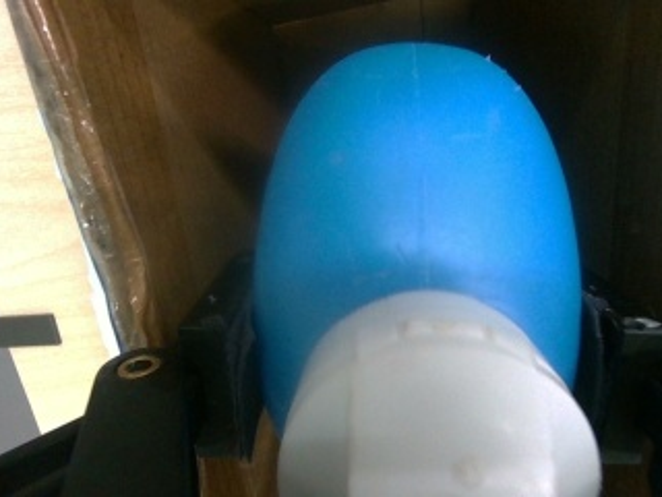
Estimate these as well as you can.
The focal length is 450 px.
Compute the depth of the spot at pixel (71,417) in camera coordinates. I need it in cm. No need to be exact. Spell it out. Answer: thirty-one centimetres
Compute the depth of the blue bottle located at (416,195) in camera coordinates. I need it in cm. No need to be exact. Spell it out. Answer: seven centimetres
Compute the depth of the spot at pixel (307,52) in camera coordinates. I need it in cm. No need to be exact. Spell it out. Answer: twenty-one centimetres
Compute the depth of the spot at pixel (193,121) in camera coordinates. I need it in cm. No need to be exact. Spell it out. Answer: eleven centimetres
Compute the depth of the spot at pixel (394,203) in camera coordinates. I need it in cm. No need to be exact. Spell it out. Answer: seven centimetres
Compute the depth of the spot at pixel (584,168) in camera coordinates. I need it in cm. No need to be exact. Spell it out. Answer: eleven centimetres
